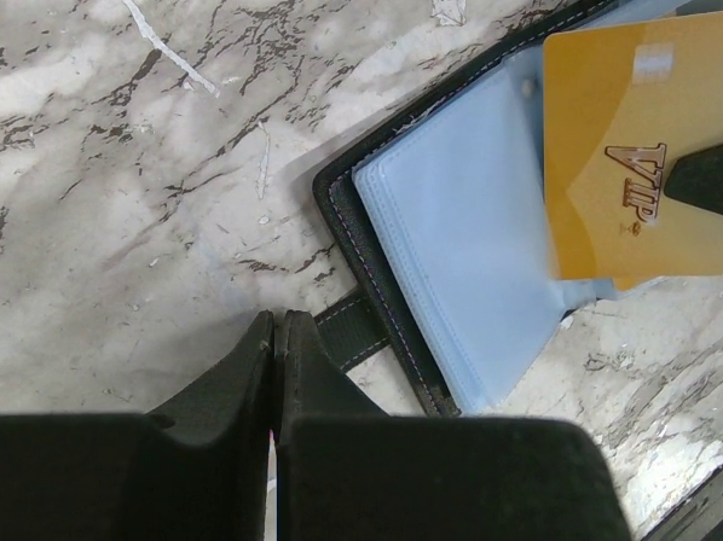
| the card holder at column 435, row 217 offset from gripper (L/R) (metres; positive means right) | 0.044 |
| hand lateral shift for the yellow card at column 663, row 85 (metres; count right as positive) | 0.106 |
| camera depth of the card holder at column 435, row 217 (metres) | 0.150 |
